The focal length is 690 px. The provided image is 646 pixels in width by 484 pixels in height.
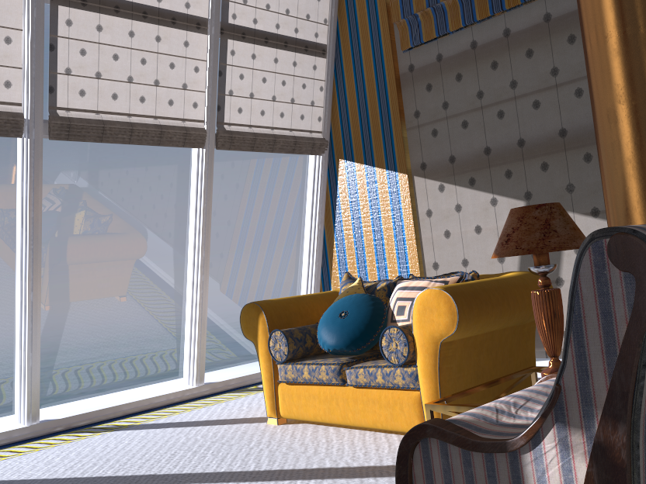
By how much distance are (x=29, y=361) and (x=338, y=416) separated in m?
2.45

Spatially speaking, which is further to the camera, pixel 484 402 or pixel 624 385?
pixel 484 402

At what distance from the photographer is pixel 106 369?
27.4 m

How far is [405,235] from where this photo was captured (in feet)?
20.8

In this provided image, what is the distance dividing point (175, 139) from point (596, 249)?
4614 mm

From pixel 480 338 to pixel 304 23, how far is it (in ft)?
13.0

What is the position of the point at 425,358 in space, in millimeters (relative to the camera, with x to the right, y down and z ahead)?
(529, 605, 3575)

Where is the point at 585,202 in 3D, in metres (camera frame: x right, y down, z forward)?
(1.96, -0.29, 5.16)

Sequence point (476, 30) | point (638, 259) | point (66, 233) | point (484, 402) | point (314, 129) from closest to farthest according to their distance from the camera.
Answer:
point (638, 259)
point (476, 30)
point (314, 129)
point (484, 402)
point (66, 233)

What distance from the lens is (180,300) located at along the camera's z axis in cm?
2932

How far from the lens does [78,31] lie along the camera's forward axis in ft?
16.4

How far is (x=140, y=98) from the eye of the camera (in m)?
5.43

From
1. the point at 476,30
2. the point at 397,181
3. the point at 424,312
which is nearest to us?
the point at 424,312

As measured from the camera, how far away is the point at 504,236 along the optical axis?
3.11 m

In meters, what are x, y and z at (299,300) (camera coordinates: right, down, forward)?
(-0.17, 0.41, 4.83)

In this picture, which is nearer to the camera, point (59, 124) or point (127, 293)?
point (59, 124)

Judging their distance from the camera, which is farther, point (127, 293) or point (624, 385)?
point (127, 293)

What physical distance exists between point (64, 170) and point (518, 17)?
80.2 feet

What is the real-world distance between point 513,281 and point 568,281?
63.0 inches

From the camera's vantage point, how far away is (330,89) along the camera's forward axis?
6.85m

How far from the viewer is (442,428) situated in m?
1.81

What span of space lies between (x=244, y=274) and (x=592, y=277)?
29.7 m

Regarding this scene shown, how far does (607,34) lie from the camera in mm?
3208
